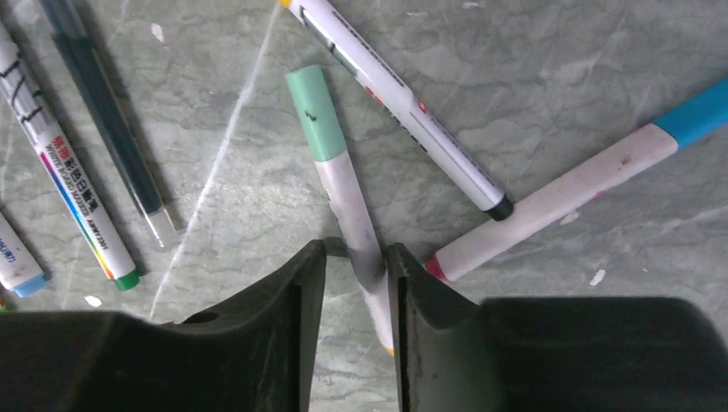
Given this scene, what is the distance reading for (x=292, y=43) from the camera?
0.122m

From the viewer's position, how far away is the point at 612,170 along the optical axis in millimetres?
122

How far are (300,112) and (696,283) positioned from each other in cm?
16.9

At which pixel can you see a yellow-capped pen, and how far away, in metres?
(403, 103), 0.118 metres

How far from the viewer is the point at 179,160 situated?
0.142 meters

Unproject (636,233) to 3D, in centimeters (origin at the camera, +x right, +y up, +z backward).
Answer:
(10.2, -1.1, -14.2)

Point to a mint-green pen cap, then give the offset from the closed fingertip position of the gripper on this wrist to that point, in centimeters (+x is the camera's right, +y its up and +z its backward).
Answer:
(314, 114), offset (-1.3, 4.8, 2.7)

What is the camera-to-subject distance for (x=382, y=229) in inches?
5.85

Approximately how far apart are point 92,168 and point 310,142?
0.303 feet

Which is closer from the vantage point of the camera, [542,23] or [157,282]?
[542,23]

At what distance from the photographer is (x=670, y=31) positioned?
0.113 m

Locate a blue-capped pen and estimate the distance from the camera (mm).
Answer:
(601, 172), 123 mm

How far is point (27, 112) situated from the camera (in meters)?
0.129

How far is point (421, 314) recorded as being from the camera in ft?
0.249

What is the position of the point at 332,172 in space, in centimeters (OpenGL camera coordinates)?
(-1.3, 1.1, -13.1)

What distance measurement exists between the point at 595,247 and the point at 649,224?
0.021 m

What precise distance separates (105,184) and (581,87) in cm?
18.2

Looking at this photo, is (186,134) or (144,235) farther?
(144,235)

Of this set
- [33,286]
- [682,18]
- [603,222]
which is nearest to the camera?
[682,18]

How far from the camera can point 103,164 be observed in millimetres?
146
